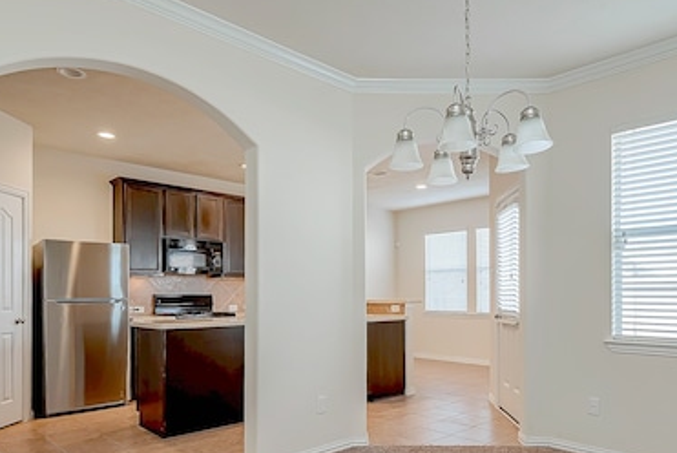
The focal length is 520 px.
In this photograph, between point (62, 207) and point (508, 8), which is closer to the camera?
point (508, 8)

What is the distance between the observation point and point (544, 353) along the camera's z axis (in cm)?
380

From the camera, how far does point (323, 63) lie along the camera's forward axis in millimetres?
3788

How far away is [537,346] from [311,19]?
9.10 ft

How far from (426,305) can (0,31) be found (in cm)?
767

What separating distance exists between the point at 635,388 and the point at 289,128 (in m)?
2.93

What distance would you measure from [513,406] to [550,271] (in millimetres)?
1446

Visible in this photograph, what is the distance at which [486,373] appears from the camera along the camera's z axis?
7201 millimetres

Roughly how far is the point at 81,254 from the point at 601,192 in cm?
464

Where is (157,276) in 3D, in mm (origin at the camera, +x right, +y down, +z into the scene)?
(-2178, 631, 6261)

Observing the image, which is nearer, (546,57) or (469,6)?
(469,6)

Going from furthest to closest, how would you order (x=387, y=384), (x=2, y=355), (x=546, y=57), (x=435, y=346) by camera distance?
1. (x=435, y=346)
2. (x=387, y=384)
3. (x=2, y=355)
4. (x=546, y=57)

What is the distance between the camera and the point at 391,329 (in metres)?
5.57

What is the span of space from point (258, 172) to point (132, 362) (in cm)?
336

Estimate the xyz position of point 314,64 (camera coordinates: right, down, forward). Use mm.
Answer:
(-161, -1116, 3774)

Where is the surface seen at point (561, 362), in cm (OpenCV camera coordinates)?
(166, 102, 372)

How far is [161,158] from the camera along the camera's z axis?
19.8 feet

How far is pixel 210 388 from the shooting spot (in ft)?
14.2

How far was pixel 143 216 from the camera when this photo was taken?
594cm

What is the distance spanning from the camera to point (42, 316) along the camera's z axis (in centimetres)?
489

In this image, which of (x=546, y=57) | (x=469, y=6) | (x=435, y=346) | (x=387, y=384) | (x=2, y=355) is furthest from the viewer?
(x=435, y=346)

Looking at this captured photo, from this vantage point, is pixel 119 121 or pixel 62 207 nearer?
pixel 119 121

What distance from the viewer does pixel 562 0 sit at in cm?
295
